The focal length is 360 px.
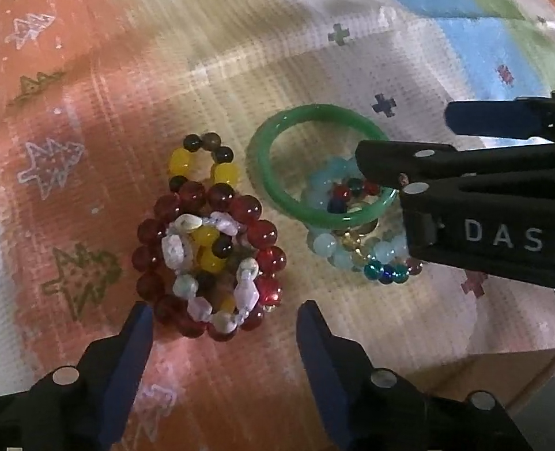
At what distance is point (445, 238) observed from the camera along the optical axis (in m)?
0.083

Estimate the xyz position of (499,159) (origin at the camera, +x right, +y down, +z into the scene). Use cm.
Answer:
(6.3, -1.8, 8.4)

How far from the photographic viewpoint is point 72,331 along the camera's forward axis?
139 millimetres

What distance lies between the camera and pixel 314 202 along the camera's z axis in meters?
0.176

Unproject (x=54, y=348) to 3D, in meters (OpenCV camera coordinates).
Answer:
(-0.102, 0.059, 0.134)

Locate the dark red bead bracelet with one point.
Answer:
(210, 247)

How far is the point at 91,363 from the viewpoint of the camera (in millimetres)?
79

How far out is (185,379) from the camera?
14.5cm

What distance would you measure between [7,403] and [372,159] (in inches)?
5.85

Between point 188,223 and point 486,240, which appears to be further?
point 188,223

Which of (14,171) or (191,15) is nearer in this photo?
(14,171)

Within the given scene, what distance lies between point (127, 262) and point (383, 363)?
0.135 metres

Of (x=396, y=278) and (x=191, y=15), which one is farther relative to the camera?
(x=191, y=15)

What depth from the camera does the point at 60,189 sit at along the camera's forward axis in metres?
0.160

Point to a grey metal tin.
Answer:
(552, 420)

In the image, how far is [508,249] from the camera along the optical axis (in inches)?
2.72

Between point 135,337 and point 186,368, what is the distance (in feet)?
0.196

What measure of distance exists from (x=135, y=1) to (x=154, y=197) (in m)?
0.154

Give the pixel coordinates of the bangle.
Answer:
(319, 170)

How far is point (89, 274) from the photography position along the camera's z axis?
0.494 ft
